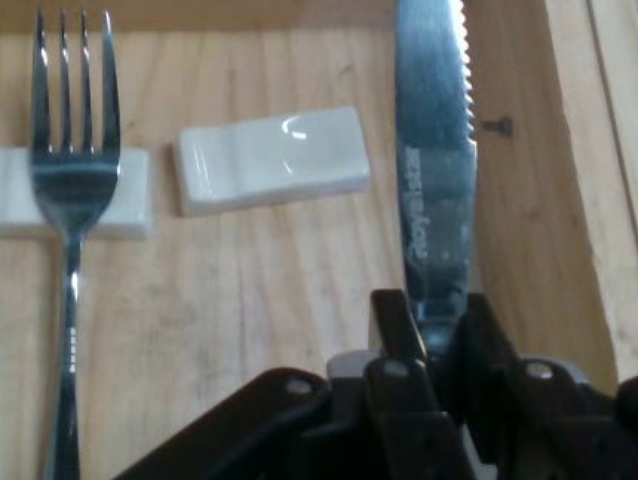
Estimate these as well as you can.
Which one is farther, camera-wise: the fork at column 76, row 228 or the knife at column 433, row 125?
fork

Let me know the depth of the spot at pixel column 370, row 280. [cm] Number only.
35.6

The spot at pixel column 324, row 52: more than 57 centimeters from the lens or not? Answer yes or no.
No.

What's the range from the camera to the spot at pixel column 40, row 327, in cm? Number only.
33.3

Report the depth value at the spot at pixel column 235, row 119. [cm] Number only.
36.8

